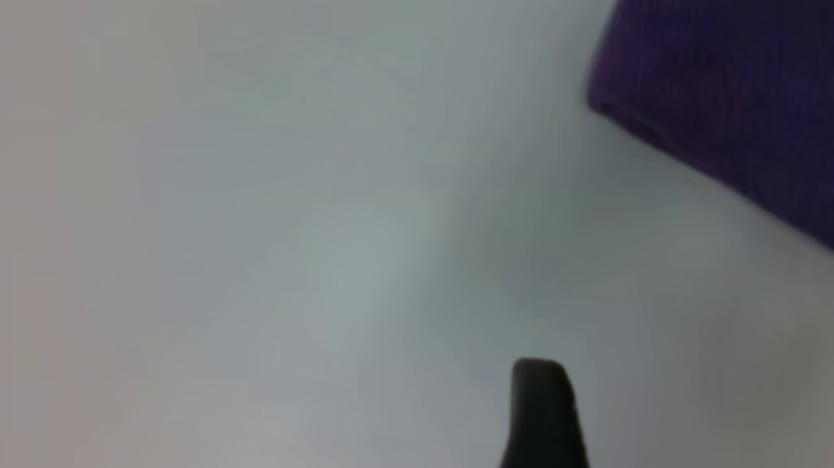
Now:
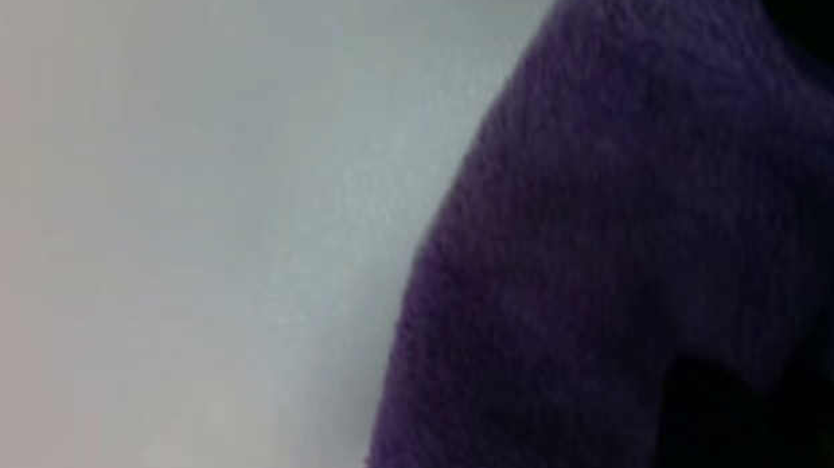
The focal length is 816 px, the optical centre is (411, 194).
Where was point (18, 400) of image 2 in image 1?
[387, 118]
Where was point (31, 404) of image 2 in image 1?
[394, 120]
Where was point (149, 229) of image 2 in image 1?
[461, 17]
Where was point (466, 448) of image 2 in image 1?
[642, 92]
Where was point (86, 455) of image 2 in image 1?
[424, 147]
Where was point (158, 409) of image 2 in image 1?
[463, 117]
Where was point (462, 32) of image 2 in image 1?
out of view
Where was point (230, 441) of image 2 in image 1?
[503, 133]
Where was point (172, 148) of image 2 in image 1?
out of view
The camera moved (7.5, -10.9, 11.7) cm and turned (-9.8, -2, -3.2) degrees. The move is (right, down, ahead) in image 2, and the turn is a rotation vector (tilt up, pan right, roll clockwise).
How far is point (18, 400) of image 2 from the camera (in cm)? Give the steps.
Match in image 1: (387, 118)
Lens distortion: small
Without the rotation = (387, 118) rotated by (9.8, 2, 3.2) degrees = (424, -27)
Disparity in y = -27 - 400 = -427 px
Pixels from centre = -27 - 194 = -221 px
Depth = (focal length * move down - pixels from centre * move ahead) / disparity = (816 * (-10.9) - (-221) * 11.7) / (-427) = (-8894.4 - (-2585.7)) / (-427) = -6308.7 / (-427) = 14.8 cm
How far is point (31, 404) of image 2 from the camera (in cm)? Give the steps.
Match in image 1: (394, 120)
Lens distortion: small
Without the rotation = (394, 120) rotated by (9.8, 2, 3.2) degrees = (431, -24)
Disparity in y = -24 - 404 = -428 px
Pixels from centre = -24 - 194 = -218 px
Depth = (focal length * move down - pixels from centre * move ahead) / disparity = (816 * (-10.9) - (-218) * 11.7) / (-428) = (-8894.4 - (-2550.6)) / (-428) = -6343.8 / (-428) = 14.8 cm
